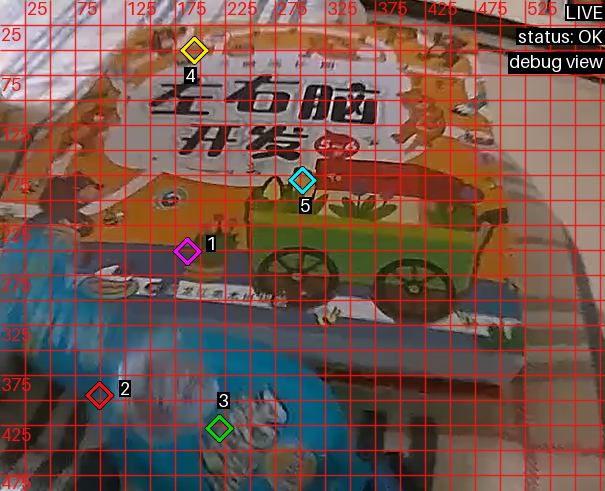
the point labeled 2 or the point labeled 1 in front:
point labeled 2
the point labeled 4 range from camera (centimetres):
23.1
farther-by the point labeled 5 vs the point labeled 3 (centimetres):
6.1
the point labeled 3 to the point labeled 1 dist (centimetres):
5.5
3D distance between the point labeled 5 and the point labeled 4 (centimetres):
10.4
